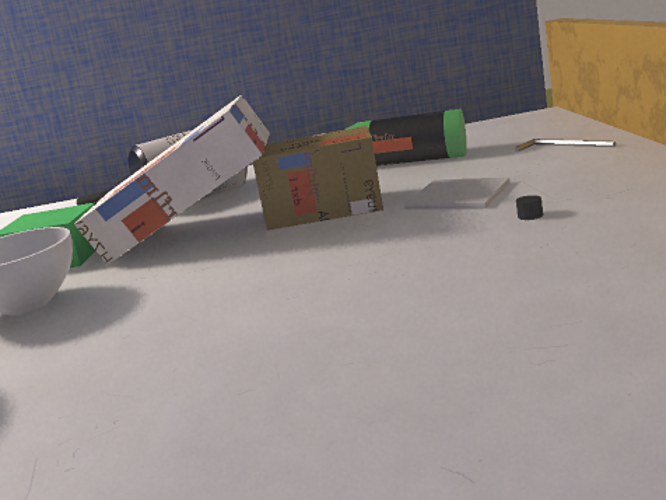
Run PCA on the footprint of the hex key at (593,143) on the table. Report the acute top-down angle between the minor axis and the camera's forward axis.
Roughly 49 degrees.
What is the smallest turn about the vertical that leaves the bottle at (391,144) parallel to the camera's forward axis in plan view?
Roughly 71 degrees.
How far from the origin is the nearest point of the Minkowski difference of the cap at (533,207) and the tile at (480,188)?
Roughly 34 mm.
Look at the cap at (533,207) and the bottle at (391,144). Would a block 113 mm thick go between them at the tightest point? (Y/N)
Y.
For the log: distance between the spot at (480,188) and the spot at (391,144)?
Roughly 153 mm.
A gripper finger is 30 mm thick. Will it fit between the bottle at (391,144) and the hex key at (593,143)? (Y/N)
Y.
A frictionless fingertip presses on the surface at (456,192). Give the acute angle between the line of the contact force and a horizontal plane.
Roughly 90 degrees.
